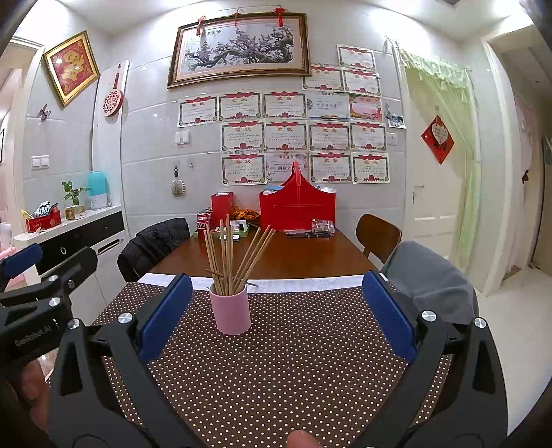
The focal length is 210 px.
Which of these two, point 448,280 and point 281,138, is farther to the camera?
point 281,138

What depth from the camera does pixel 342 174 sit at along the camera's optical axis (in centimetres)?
130.8

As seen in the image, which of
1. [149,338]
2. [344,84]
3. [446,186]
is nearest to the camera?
[149,338]

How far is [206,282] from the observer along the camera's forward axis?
0.63 metres

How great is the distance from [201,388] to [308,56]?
1632 mm

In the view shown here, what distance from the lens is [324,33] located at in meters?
1.10

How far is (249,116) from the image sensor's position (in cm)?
123.3

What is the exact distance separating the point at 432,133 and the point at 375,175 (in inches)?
29.99

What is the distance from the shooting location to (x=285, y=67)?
115.1cm

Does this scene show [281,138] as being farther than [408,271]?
Yes

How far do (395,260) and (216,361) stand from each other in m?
0.70

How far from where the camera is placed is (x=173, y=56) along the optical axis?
3.582ft

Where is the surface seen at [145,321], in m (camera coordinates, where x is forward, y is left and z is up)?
(0.066, 0.053, -0.044)

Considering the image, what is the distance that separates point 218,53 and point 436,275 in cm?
167.9

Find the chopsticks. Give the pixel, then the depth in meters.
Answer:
(229,257), 0.467 meters

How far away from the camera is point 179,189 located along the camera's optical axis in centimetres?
131.9

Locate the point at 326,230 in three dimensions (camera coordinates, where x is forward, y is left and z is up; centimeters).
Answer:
(110.0, -26.0, -9.1)

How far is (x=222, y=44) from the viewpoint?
1.10m
